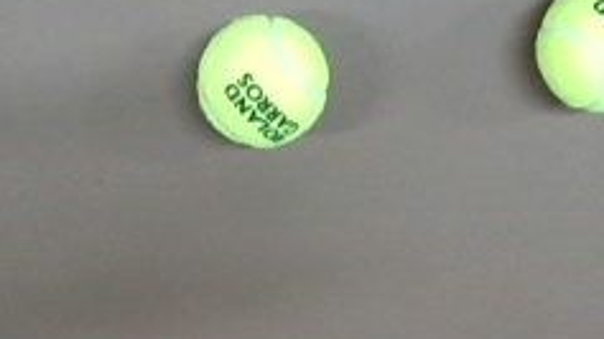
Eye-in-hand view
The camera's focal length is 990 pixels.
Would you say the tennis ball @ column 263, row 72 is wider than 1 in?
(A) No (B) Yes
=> B
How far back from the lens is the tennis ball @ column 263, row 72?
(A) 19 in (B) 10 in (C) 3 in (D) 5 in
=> A
